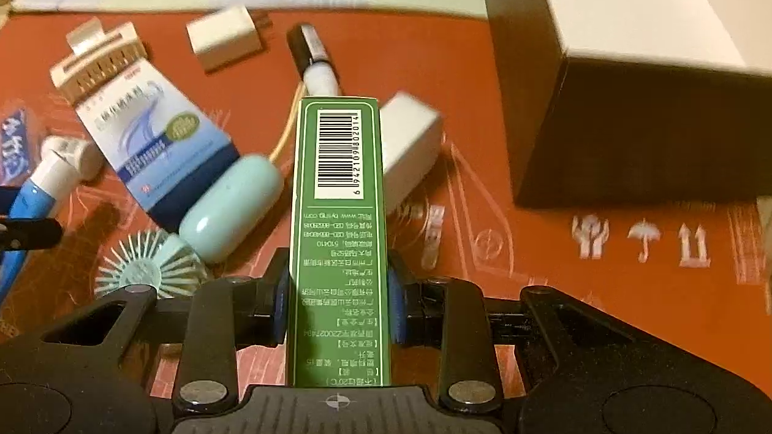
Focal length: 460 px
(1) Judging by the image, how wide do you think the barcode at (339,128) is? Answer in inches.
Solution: 0.5 inches
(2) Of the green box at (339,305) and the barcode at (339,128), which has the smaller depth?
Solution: the green box
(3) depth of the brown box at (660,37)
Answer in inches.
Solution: 11.9 inches
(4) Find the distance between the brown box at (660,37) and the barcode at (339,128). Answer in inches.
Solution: 12.7 inches
